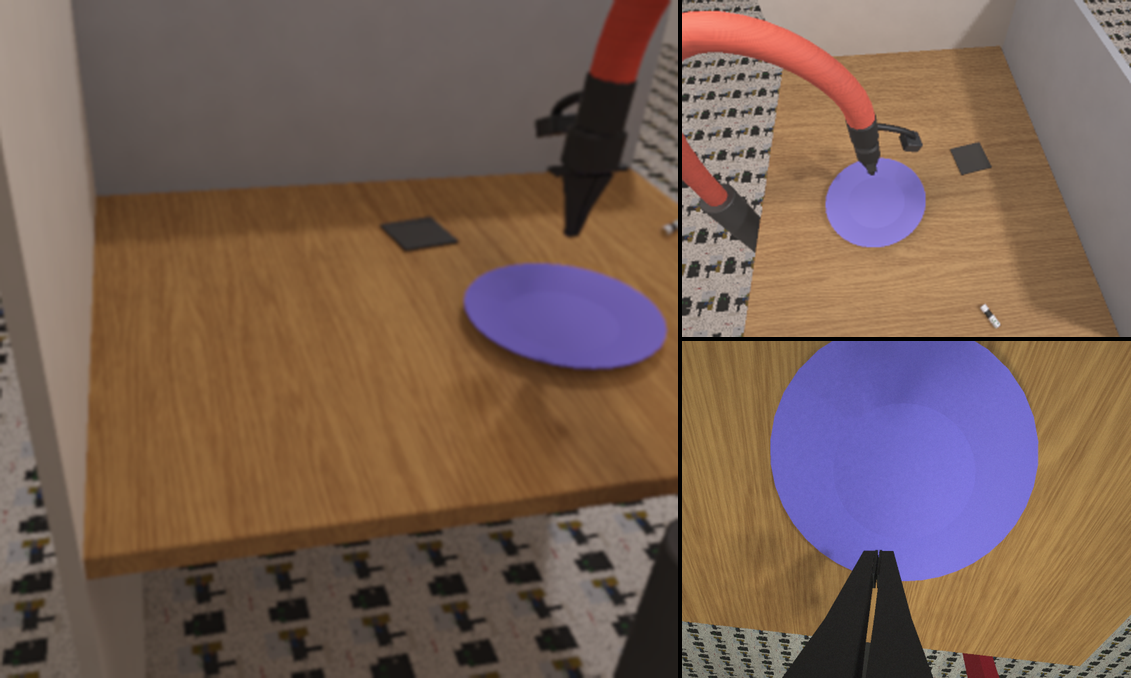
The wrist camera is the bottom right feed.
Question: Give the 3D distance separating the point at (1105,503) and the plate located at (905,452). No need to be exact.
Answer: 235 millimetres

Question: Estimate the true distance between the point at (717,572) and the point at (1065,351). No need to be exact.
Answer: 465 millimetres

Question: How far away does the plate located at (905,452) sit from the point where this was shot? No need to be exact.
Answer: 221 millimetres

